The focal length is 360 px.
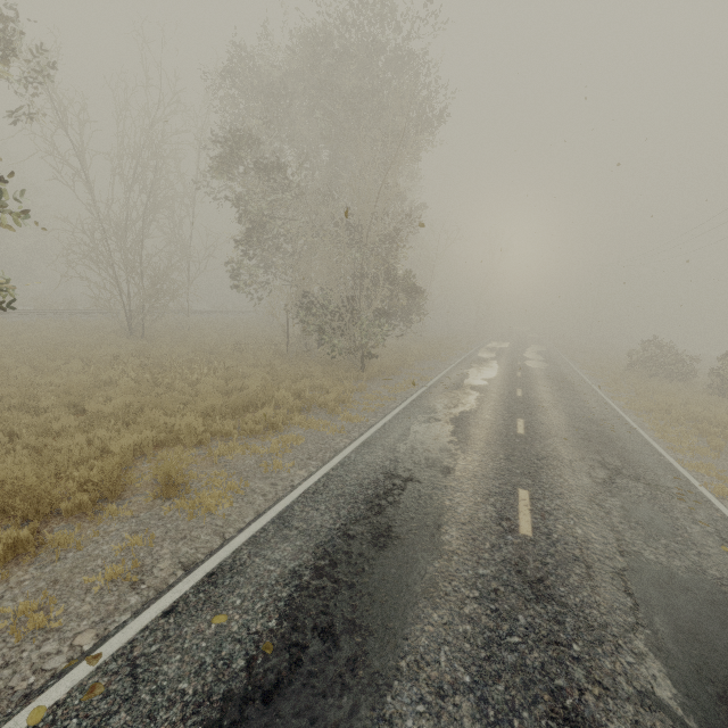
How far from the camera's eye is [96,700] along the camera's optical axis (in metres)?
2.91

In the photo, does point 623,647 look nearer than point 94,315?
Yes

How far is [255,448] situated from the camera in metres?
8.02

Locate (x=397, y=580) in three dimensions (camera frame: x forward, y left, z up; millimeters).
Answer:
(4320, -398, -2572)

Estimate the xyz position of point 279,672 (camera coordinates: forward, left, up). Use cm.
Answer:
(318, 74, -270)

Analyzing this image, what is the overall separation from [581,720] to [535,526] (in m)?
2.85

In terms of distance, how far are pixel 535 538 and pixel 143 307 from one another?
74.5ft

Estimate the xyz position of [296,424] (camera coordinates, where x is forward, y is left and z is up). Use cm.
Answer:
(985, 183, -165)

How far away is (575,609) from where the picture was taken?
411 cm

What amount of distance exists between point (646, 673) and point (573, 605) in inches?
31.1

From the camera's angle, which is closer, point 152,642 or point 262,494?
point 152,642

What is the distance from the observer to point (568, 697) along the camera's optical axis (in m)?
3.14

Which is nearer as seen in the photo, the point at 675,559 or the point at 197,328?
the point at 675,559

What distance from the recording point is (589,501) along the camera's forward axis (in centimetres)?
662

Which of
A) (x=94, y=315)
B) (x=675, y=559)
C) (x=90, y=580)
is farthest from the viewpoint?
(x=94, y=315)

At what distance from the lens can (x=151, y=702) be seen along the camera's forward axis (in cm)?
290

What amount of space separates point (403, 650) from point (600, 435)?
31.9 ft

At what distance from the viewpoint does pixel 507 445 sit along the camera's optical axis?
900cm

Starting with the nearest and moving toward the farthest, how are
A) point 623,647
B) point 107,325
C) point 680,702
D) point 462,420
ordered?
point 680,702, point 623,647, point 462,420, point 107,325

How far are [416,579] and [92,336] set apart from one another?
2258 cm

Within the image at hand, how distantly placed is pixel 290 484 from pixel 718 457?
471 inches

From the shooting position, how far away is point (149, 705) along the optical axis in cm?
288

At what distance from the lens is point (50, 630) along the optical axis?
3623 millimetres
